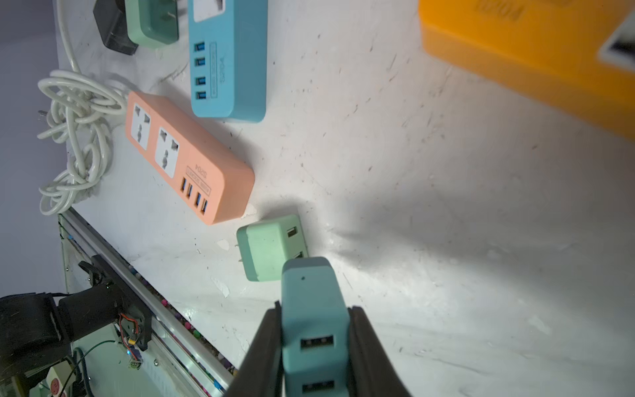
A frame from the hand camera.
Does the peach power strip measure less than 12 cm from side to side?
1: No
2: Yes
2
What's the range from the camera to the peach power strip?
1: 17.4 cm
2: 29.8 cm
1
